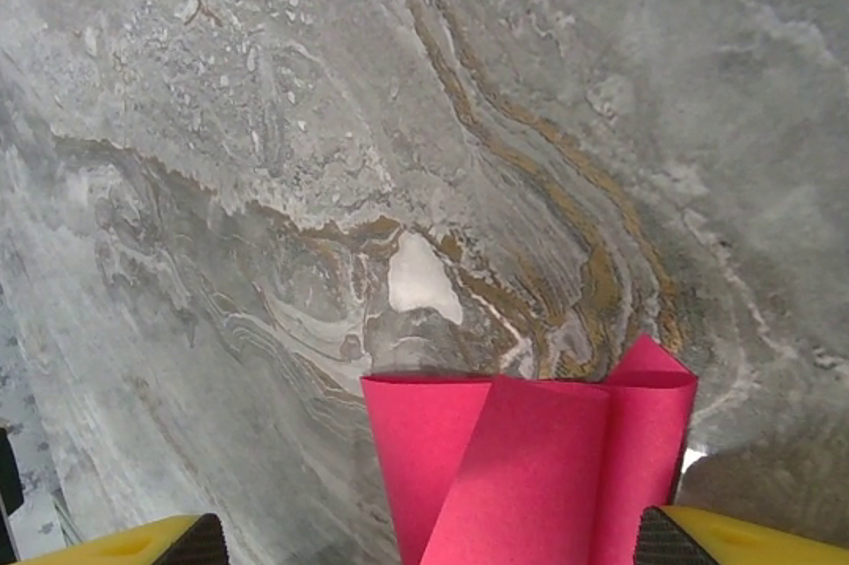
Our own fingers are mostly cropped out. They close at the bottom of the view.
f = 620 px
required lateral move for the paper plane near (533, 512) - right
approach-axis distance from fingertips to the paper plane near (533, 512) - 9 millimeters
